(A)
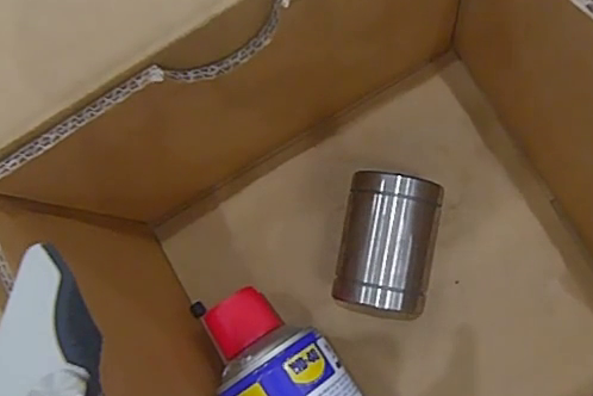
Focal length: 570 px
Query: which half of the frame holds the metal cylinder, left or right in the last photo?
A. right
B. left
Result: A.
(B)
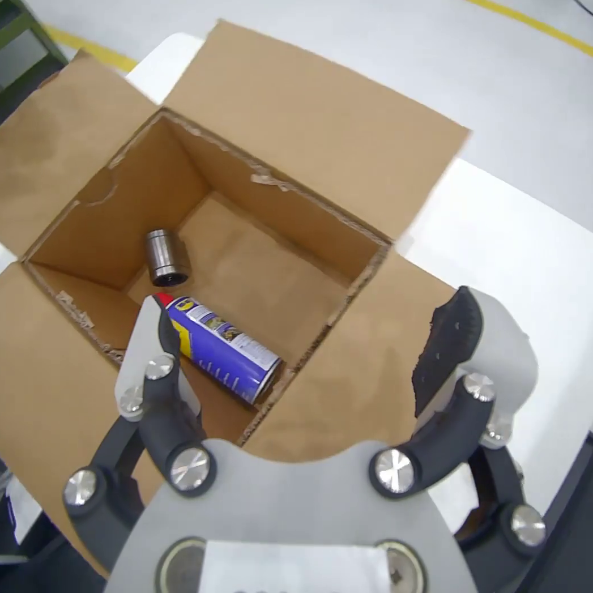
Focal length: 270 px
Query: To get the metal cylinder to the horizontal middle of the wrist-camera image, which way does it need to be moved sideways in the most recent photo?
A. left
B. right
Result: B.
